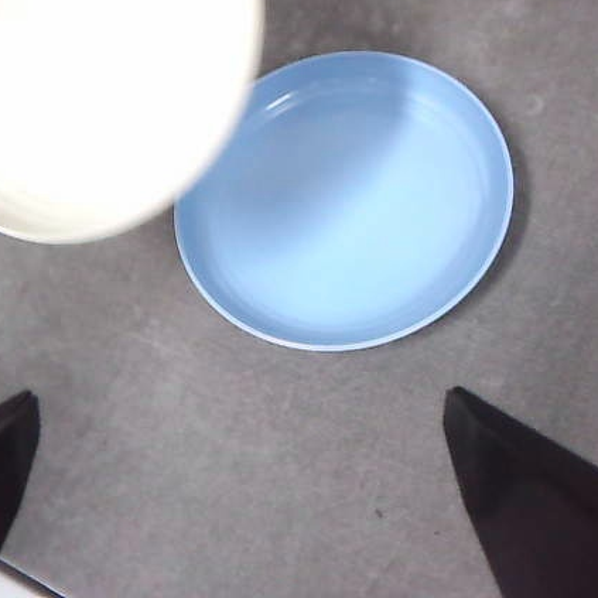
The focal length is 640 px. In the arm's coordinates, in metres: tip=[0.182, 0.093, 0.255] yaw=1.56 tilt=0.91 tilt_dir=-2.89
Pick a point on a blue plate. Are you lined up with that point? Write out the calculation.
Blue plate: pixel (348, 217)
Where the gripper would land if lowered straight down: (387, 530)
Offset right in the picture: about -0.003 m
Offset up in the picture: about 0.178 m
Picture right, in the arm's axes = (cos(yaw), sin(yaw)) = (cos(1.56), sin(1.56)) = (0.011, 1.000)
Picture up, in the arm's axes = (-sin(yaw), cos(yaw)) = (-1.000, 0.011)
Move = offset right * picture right + offset up * picture up = -0.003 * (0.011, 1.000) + 0.178 * (-1.000, 0.011) = (-0.178, -0.001) m
New position = tip + move = (0.182, 0.093) + (-0.178, -0.001) = (0.004, 0.092) m
Distance to move = sqrt((-0.178)^2 + (-0.001)^2) = 0.178 m
Lined up (within 0.02 m)? 0.178 >= 0.02, so no
